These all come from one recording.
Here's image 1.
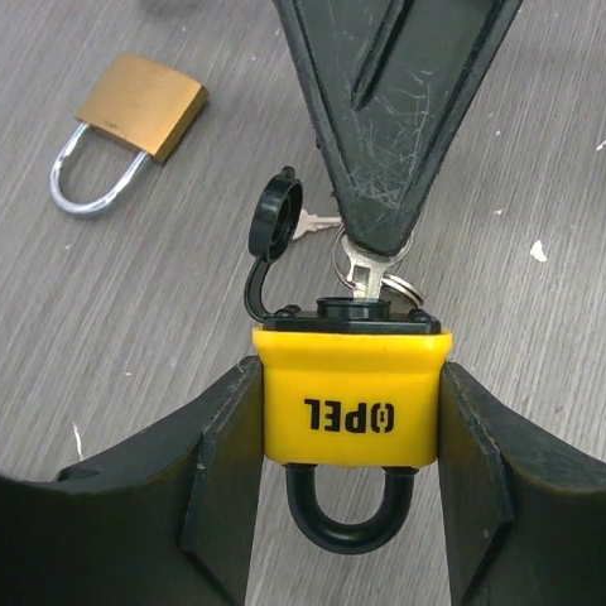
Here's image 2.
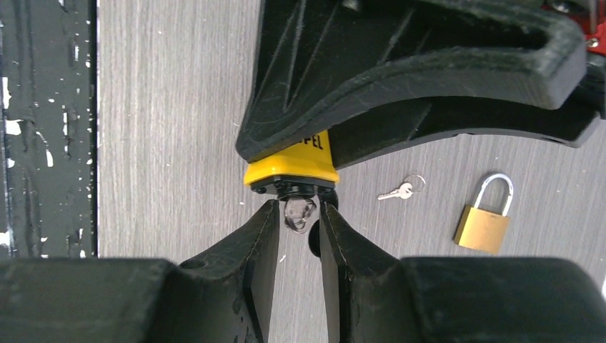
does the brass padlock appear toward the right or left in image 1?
left
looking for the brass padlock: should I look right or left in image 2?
right
